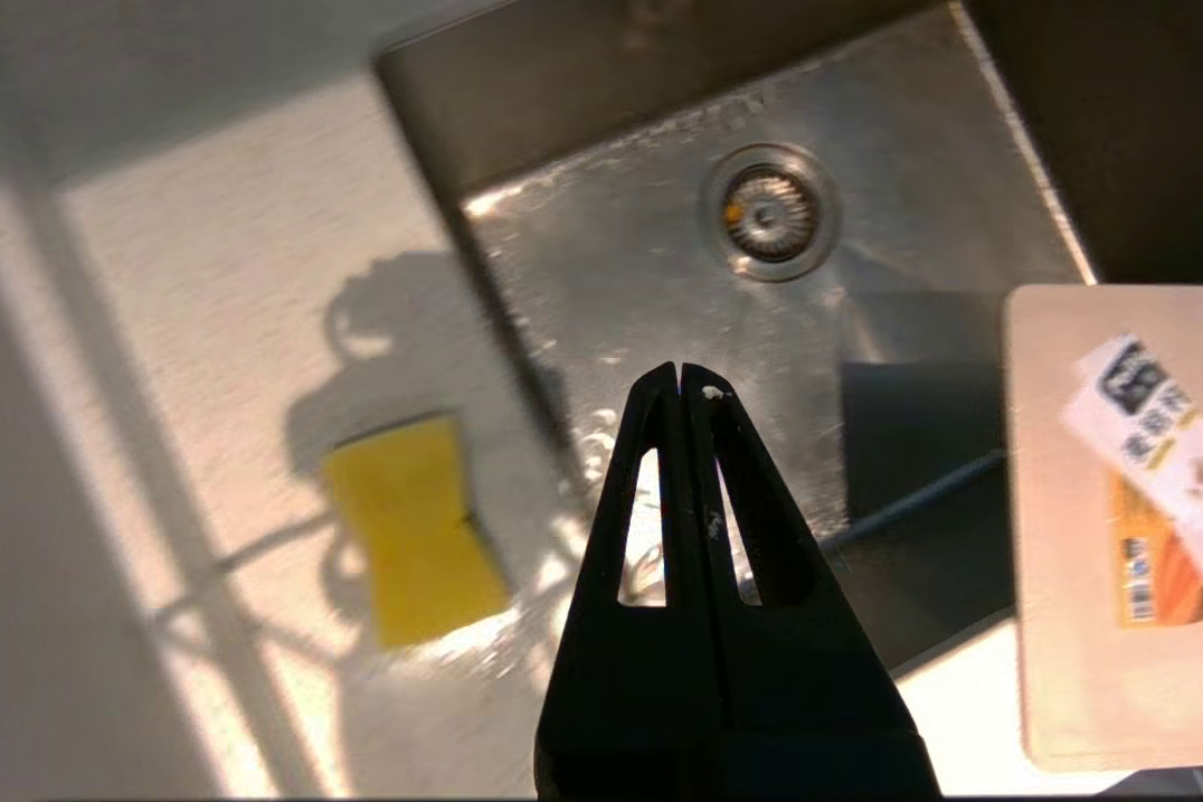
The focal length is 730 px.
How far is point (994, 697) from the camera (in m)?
0.36
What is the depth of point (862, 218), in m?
0.61
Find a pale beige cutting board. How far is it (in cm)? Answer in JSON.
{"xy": [1168, 671], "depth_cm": 36.7}
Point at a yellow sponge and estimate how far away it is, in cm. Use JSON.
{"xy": [414, 526], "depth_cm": 32.2}
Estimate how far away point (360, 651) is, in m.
0.33
